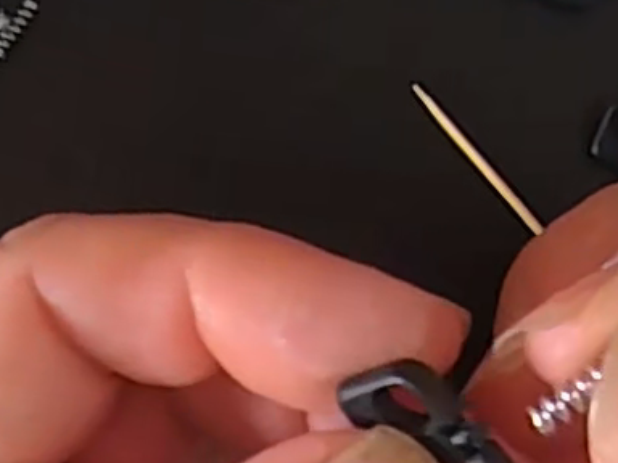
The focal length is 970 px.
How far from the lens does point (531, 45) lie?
0.174 meters

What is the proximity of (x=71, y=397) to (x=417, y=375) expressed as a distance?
3.4 cm

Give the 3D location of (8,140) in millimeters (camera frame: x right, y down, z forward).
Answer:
(-51, -16, 163)

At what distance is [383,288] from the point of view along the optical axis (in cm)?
9.0

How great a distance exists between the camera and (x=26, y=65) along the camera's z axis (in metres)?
0.162

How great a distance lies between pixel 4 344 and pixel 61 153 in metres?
0.080

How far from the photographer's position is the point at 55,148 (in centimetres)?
16.5

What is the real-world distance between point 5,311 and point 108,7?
0.088 m

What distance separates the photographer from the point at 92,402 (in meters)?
0.097

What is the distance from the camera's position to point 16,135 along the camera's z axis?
0.534 ft

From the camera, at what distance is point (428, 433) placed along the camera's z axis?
8.8 centimetres

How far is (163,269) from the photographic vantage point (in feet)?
0.300

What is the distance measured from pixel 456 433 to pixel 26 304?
4.2 centimetres

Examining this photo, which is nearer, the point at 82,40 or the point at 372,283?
the point at 372,283

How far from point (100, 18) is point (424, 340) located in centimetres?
10.0

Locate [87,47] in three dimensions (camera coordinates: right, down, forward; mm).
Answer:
(-38, -32, 165)

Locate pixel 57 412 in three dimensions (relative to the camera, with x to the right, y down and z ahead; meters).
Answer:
(-0.025, 0.018, 0.094)

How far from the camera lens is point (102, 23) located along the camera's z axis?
0.165m
